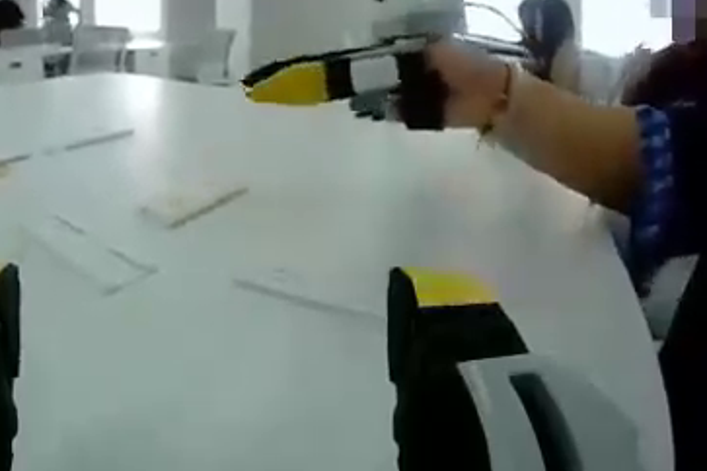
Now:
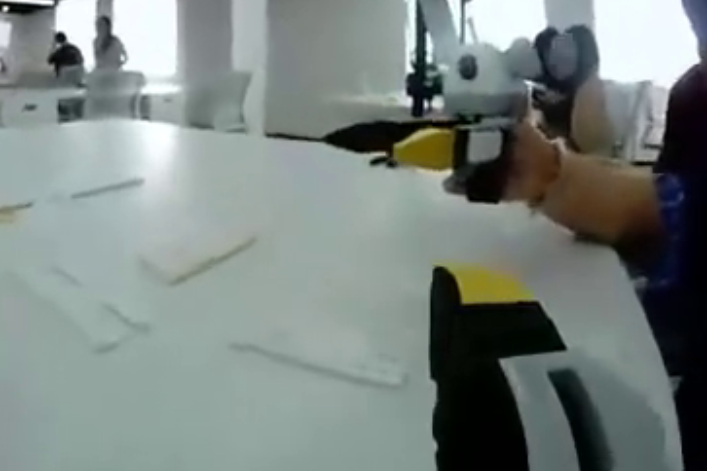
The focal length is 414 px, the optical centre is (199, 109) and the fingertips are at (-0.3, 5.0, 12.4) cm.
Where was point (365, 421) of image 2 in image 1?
[359, 358]
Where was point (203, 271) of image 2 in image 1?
[201, 215]
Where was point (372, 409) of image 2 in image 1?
[366, 347]
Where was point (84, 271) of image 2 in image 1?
[85, 220]
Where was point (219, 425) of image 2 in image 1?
[222, 362]
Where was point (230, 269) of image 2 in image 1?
[227, 213]
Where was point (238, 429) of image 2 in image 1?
[240, 365]
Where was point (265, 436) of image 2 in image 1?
[266, 373]
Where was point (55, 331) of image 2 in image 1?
[59, 278]
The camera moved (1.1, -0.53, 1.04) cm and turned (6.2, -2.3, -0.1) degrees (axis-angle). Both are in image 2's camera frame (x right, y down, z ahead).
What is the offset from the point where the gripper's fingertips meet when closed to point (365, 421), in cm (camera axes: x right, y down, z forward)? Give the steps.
Same point in image 1: (359, 358)
Lens distortion: too large to triangulate
Depth by eye: about 13.7 cm
Right of the camera: about 7.6 cm
Down from the camera: about 14.3 cm
From the fingertips = (right, down, depth) - fingertips = (7.6, 14.3, 13.7) - (-0.3, 5.0, 12.4) = (7.9, 9.3, 1.3) cm
If I closed now, would that point be between the fingertips? no
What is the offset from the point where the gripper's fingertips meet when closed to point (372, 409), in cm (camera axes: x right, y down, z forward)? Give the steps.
Same point in image 1: (366, 347)
Lens distortion: too large to triangulate
Depth by eye: about 14.5 cm
Right of the camera: about 8.3 cm
Down from the camera: about 14.4 cm
From the fingertips = (right, down, depth) - fingertips = (8.3, 14.4, 14.5) - (-0.3, 5.0, 12.4) = (8.6, 9.4, 2.1) cm
If I closed now, would that point be between the fingertips? no
